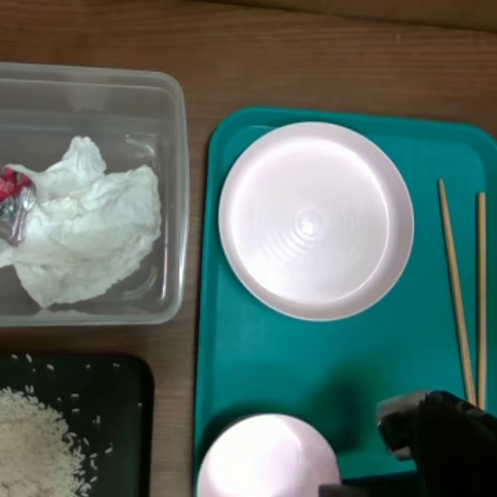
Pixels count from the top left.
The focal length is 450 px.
find the forward offset of the teal tray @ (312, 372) from the fingertips along the tool axis
(Unit: cm) Use a full sentence. Projected onto the approach axis, the distance from the fingertips to the teal tray comes to 25.9 centimeters.
Horizontally speaking, is the teal tray right of the tool tip? Yep
